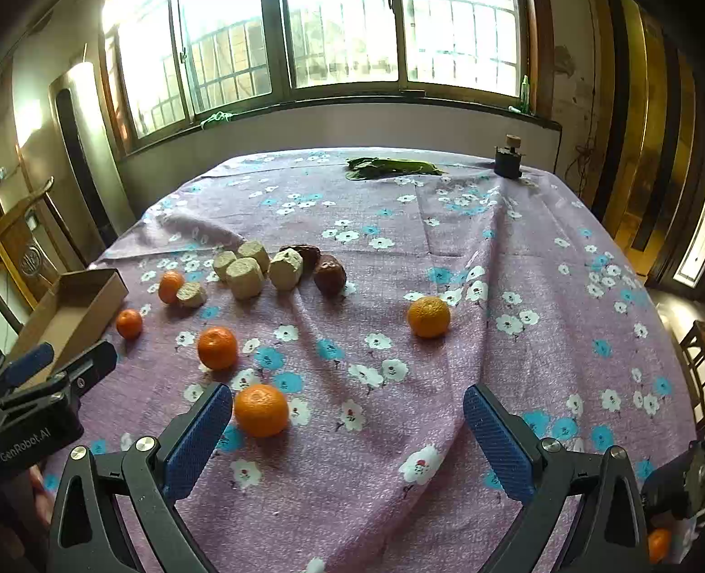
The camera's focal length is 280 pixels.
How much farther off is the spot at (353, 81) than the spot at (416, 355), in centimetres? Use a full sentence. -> Subtracting the depth of the spot at (416, 355) from that of the spot at (353, 81) gives 94.5 cm.
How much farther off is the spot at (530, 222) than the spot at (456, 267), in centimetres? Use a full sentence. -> Subtracting the depth of the spot at (456, 267) from that of the spot at (530, 222) gives 7.1 cm.
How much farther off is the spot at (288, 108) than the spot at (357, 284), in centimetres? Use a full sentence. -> Subtracting the depth of the spot at (357, 284) from that of the spot at (288, 108) gives 86.4 cm.
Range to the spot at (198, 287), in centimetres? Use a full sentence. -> The camera sees the spot at (198, 287) at a depth of 26.0 cm.
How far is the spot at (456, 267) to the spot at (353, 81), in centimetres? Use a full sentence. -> The direct distance between the spot at (456, 267) and the spot at (353, 81) works out to 135.5 cm.
